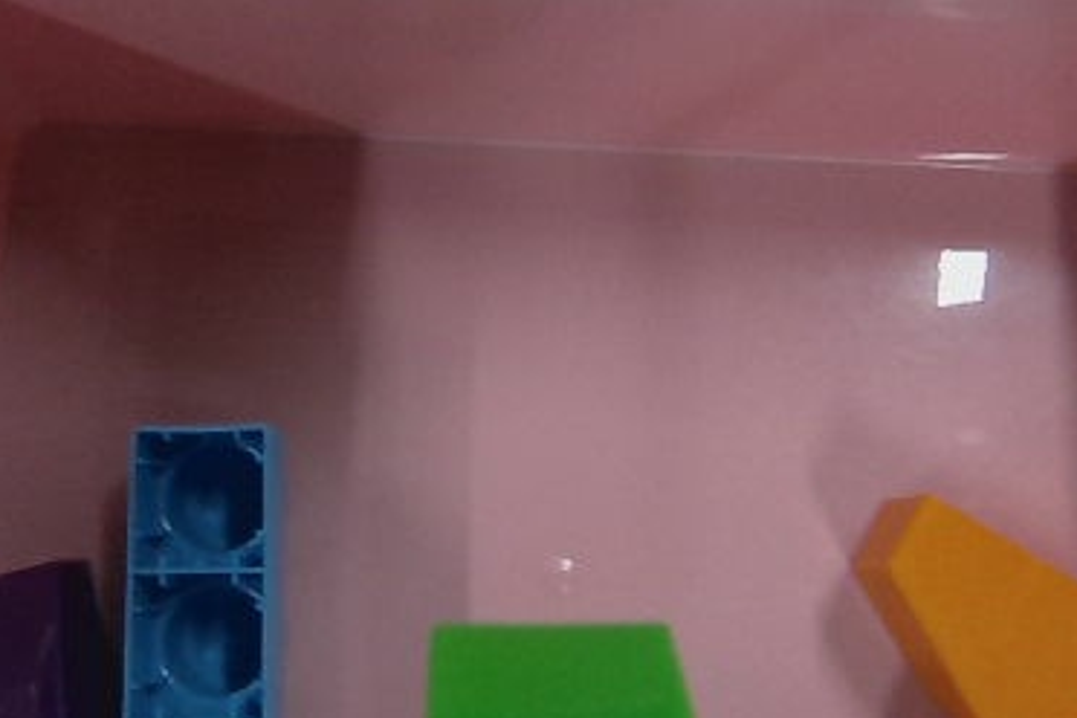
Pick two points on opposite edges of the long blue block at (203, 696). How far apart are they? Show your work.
Real size ≈ 3.2 cm
Endpoints: (123, 696), (270, 696)
Apparent size = 270 - 123 = 147 px
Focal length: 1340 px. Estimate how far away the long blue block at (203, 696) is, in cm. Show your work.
Distance = focal length * real size / apparent size = 1340 * 3.2 / 147 = 29.2 cm
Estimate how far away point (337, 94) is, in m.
0.33
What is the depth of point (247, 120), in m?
0.35
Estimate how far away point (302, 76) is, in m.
0.32
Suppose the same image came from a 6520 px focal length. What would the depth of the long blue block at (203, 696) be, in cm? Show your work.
Distance = focal length * real size / apparent size = 6520 * 3.2 / 147 = 141.9 cm
